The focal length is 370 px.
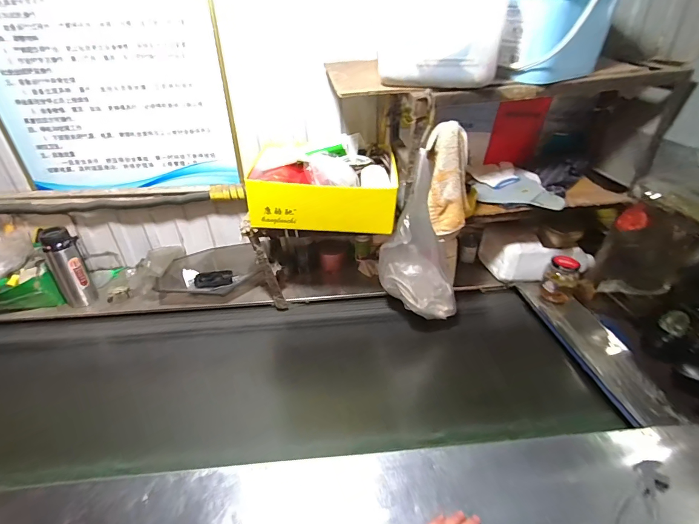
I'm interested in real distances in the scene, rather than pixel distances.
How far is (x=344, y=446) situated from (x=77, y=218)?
101.0cm

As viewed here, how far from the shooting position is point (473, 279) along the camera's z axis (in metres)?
1.18

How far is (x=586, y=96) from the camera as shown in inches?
40.53

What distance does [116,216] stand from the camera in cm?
111.1

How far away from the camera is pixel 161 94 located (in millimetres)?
932

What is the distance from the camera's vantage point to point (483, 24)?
0.69m

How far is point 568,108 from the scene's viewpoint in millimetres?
1093

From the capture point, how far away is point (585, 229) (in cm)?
111.4

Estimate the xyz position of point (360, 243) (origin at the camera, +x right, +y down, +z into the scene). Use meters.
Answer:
(0.035, -0.063, 1.248)

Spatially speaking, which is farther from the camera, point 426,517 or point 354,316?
point 354,316

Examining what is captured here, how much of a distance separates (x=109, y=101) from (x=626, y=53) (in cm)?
138.8

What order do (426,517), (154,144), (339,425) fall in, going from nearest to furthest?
(426,517) → (339,425) → (154,144)

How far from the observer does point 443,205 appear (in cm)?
77.9

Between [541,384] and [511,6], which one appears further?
[541,384]

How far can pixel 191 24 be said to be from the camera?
0.86 meters

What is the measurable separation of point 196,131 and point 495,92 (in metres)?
0.76

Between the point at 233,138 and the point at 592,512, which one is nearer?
the point at 592,512

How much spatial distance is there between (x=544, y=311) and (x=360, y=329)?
519 millimetres

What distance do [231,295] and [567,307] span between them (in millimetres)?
964

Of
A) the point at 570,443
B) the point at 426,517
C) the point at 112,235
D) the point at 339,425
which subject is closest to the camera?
the point at 426,517

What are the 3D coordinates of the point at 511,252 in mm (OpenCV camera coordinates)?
(463, -29, 1072)

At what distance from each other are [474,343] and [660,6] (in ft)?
3.26

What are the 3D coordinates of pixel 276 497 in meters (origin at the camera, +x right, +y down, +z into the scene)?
(-0.121, 0.387, 0.606)
